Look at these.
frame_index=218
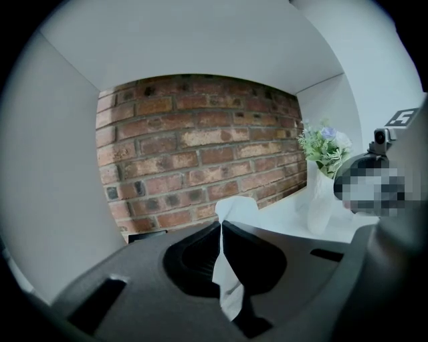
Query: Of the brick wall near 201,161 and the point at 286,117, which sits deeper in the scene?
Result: the point at 286,117
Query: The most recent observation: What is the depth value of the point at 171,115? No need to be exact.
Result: roughly 25 cm
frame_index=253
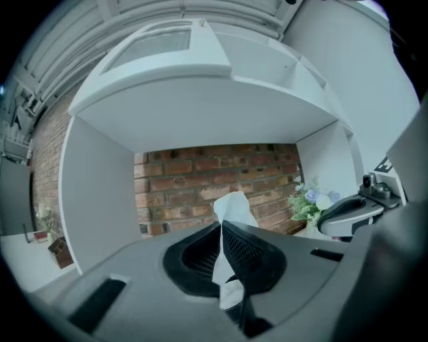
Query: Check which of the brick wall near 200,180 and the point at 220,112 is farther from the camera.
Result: the brick wall near 200,180
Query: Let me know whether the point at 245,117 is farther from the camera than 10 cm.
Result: yes
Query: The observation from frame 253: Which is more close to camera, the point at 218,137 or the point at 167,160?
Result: the point at 218,137
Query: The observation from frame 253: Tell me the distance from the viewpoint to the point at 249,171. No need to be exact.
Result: roughly 42 cm
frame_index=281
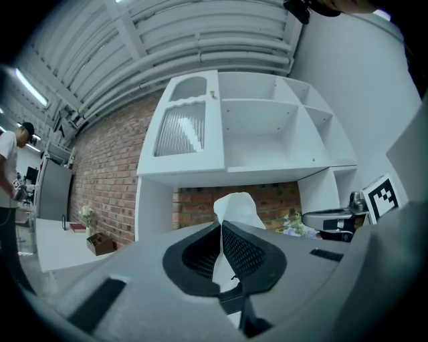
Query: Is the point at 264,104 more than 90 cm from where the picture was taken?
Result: no
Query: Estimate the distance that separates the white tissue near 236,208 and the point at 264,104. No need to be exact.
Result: roughly 47 cm
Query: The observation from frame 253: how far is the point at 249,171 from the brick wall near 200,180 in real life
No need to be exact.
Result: roughly 21 cm
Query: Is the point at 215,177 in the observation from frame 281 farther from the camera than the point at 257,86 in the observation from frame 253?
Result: yes
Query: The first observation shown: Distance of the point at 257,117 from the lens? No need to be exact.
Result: roughly 34 cm
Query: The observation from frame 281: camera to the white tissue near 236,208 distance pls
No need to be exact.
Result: roughly 12 cm
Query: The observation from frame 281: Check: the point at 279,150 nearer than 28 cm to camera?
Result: no
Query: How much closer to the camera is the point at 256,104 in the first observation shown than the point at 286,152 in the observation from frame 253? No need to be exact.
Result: 14 cm
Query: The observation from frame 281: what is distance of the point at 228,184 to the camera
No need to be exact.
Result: roughly 47 cm
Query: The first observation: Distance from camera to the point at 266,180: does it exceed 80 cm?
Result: no
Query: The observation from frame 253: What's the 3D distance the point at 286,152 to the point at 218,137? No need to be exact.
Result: roughly 41 cm
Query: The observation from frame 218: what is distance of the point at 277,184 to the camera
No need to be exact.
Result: roughly 40 cm
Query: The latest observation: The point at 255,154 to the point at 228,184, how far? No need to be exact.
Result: roughly 24 cm
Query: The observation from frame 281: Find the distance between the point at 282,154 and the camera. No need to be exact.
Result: roughly 53 cm
